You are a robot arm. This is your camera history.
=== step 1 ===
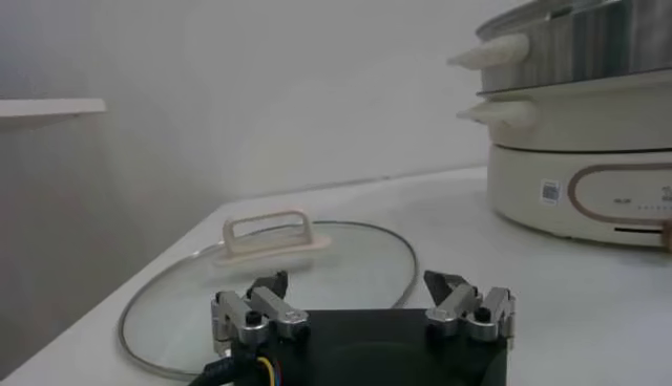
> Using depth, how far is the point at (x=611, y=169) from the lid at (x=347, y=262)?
The distance of the point at (x=611, y=169) from the lid at (x=347, y=262) is about 249 millimetres.
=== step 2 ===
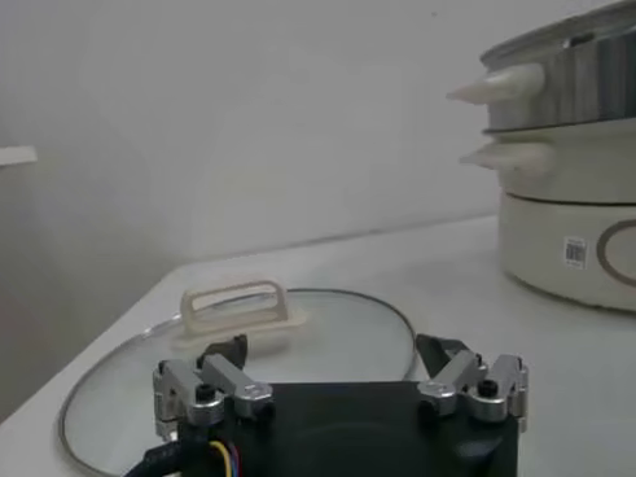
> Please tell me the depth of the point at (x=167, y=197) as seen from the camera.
The depth of the point at (x=167, y=197) is 688 millimetres.
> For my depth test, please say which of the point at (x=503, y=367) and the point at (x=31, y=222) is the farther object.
Of the two, the point at (x=503, y=367) and the point at (x=31, y=222), the farther is the point at (x=31, y=222).
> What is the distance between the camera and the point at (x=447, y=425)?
The scene depth at the point at (x=447, y=425) is 146 millimetres.
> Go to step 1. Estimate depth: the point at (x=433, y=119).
The distance between the lens and the point at (x=433, y=119) is 670 millimetres.
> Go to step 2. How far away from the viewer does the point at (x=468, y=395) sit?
The photo places the point at (x=468, y=395) at a depth of 157 millimetres.
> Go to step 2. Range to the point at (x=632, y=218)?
The estimated depth of the point at (x=632, y=218) from the camera is 304 millimetres.
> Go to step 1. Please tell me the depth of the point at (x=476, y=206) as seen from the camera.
The scene depth at the point at (x=476, y=206) is 467 millimetres.
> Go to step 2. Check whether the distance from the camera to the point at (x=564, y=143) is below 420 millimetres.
Yes.
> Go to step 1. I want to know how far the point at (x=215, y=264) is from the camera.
From where the picture was taken, the point at (x=215, y=264) is about 343 millimetres away.
